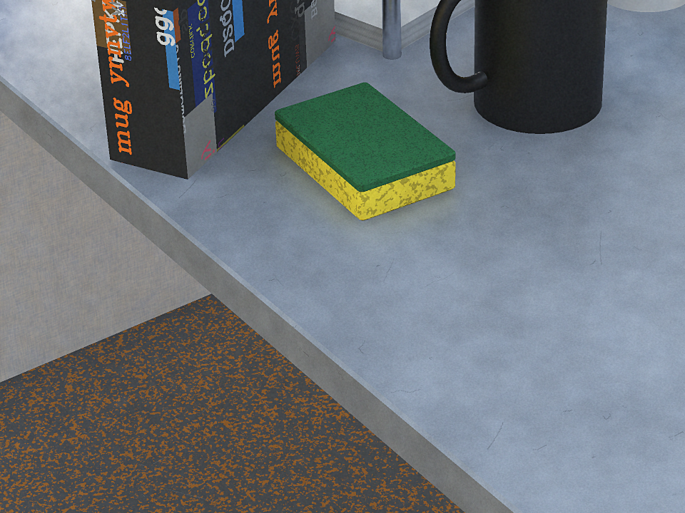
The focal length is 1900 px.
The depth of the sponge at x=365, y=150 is 110 centimetres.
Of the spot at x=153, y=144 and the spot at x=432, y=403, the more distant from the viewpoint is the spot at x=153, y=144.
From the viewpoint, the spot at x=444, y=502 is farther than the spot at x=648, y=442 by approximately 106 centimetres.
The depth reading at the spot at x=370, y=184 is 108 centimetres.
